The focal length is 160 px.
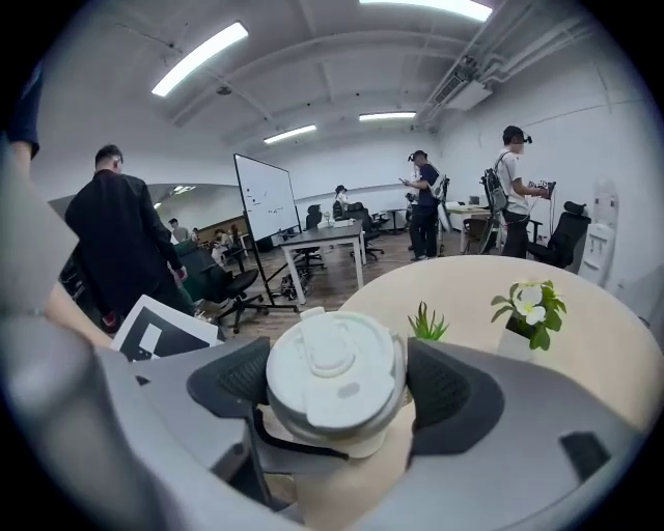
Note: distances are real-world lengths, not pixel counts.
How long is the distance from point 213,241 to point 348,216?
4030 mm

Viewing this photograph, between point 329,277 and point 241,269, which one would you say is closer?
point 241,269

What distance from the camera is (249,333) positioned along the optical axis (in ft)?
4.45

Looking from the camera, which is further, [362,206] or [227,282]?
[362,206]

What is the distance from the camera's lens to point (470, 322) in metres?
0.28

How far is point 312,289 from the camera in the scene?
2035mm

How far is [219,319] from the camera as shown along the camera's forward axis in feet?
5.00

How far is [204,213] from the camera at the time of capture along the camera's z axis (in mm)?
3868

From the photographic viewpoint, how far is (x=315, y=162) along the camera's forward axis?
12.421ft

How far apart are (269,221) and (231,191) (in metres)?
3.43

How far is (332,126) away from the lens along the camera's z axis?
3.19 m

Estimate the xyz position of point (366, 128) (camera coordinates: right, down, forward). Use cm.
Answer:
(82.9, -354.0, 335.2)

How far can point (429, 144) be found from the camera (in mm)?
3438

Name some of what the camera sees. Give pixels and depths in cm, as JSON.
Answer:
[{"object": "white lid", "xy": [335, 379], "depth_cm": 5.7}]

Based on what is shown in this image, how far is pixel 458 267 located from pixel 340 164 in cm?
419.7

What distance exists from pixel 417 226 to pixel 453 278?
2019 millimetres

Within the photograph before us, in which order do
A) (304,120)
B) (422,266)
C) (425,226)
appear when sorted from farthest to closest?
(304,120) → (425,226) → (422,266)

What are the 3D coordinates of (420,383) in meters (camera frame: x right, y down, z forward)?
(0.043, 0.061, 0.061)
